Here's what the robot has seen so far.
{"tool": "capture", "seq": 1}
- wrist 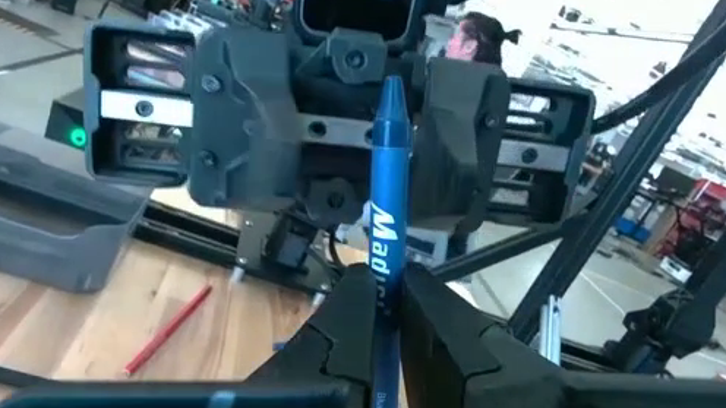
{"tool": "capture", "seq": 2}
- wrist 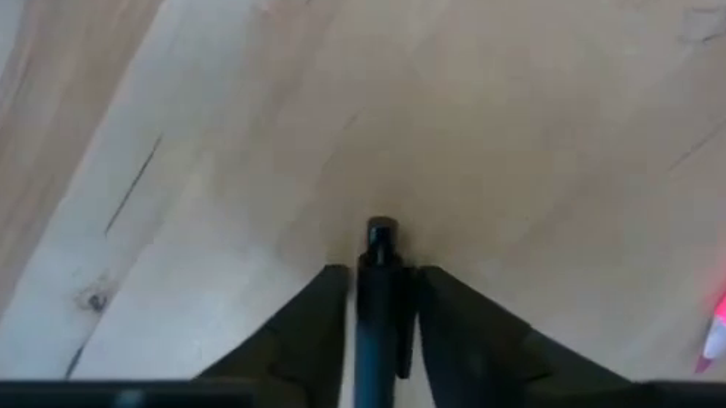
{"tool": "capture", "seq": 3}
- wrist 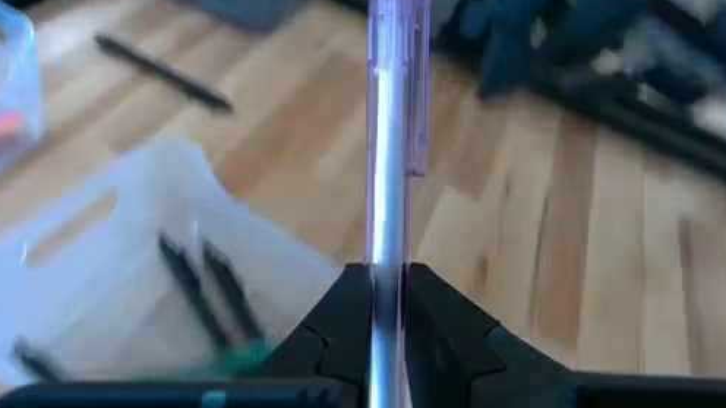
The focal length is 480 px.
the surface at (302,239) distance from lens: 13.5 inches
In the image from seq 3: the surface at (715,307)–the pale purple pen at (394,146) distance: 16.9 inches
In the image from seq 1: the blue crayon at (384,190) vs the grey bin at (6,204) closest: the blue crayon
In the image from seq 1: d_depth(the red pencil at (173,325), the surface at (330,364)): 15.2 inches
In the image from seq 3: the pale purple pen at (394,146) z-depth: 4.1 inches
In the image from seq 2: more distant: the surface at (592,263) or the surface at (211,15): the surface at (592,263)
